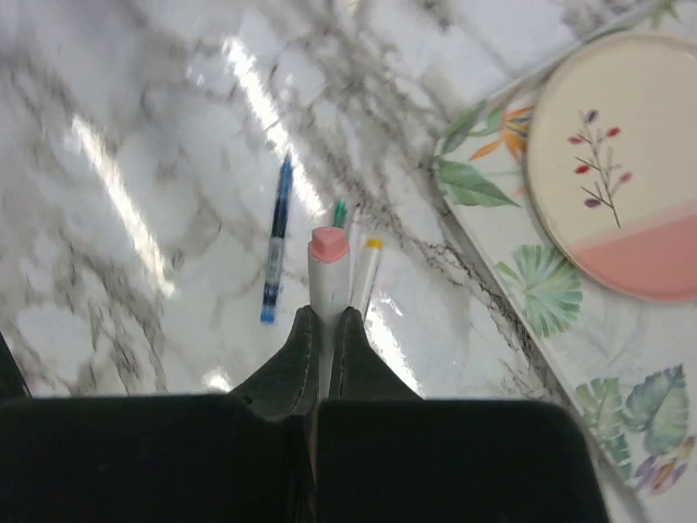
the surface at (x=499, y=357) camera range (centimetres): 31.8
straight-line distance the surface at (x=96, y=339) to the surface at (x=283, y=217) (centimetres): 15.1
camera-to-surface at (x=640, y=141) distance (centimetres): 32.6
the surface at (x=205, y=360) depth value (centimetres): 29.4
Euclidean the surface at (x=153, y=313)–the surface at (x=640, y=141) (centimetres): 38.3
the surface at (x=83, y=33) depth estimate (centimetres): 29.8
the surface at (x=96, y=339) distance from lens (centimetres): 28.7
